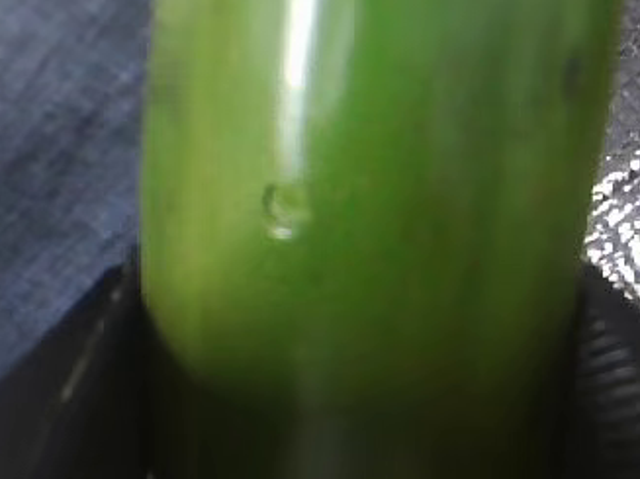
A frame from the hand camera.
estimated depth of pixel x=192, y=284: 92 mm
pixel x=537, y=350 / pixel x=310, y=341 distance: 23 mm
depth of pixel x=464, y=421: 92 mm
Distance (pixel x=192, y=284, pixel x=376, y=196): 21 mm
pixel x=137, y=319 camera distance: 105 mm
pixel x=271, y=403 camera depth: 91 mm
